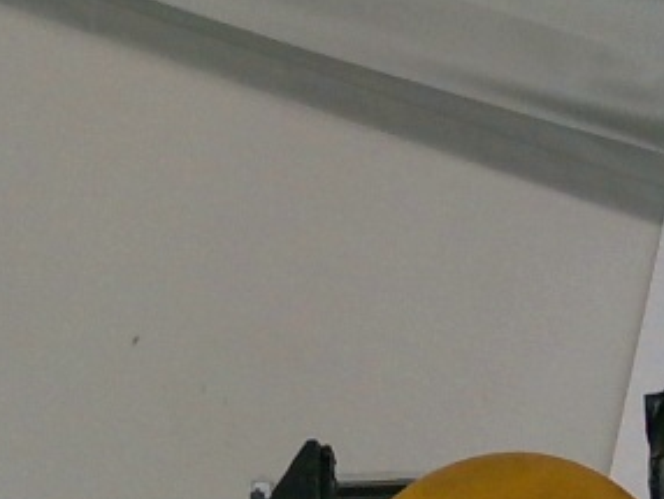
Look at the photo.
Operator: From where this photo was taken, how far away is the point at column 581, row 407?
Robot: 82.8 cm or so.
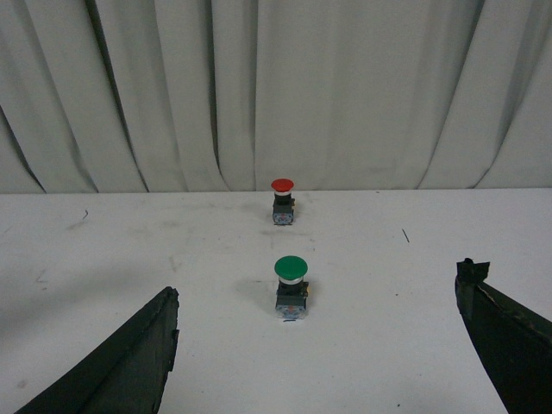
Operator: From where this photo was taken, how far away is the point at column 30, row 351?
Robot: 39.2 cm or so.
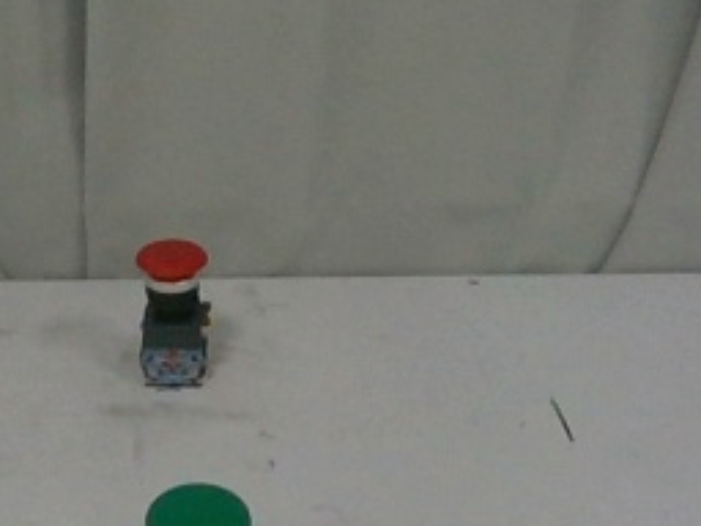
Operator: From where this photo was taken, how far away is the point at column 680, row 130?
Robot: 68.9 cm or so.
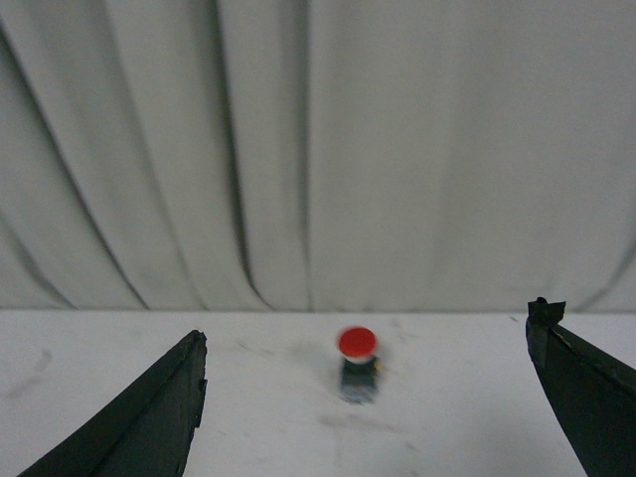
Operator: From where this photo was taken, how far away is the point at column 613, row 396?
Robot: 7.4 cm or so.
